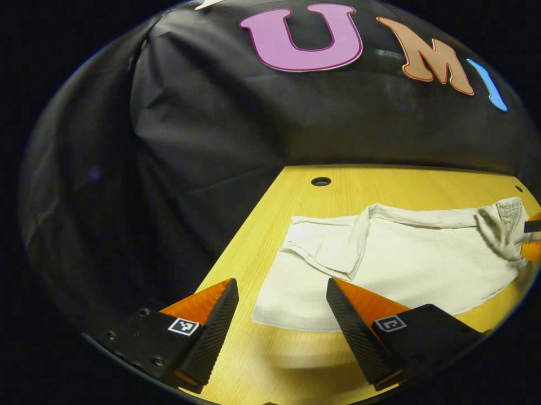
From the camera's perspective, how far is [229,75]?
0.388 metres

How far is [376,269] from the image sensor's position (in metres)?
0.193

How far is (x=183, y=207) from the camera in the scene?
744 mm

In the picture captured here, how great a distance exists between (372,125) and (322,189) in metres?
0.255

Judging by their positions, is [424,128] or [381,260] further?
[424,128]

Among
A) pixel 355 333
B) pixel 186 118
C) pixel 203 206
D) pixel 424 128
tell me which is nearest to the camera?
pixel 355 333

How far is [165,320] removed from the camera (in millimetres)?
64

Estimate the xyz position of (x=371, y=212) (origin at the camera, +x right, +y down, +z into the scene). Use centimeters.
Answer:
(17.9, 2.1, 28.5)

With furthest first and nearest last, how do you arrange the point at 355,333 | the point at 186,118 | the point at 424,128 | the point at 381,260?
the point at 186,118
the point at 424,128
the point at 381,260
the point at 355,333

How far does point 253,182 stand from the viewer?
2.032 feet

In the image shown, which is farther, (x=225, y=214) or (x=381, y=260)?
(x=225, y=214)

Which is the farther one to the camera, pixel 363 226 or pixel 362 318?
pixel 363 226

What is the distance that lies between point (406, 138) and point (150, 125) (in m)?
0.853

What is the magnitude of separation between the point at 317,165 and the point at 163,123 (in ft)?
1.912

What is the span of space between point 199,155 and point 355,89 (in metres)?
0.538

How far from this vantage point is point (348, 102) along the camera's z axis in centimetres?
37.4

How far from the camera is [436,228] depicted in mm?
212

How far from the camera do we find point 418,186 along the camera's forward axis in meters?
0.343

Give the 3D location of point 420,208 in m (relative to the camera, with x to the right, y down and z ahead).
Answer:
(0.303, 0.012, 0.273)

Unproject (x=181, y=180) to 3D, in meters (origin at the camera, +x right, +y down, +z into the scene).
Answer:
(-0.356, -0.101, 0.651)

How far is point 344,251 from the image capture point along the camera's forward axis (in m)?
0.230

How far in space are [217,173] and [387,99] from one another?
597mm

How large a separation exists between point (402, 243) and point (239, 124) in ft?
1.738
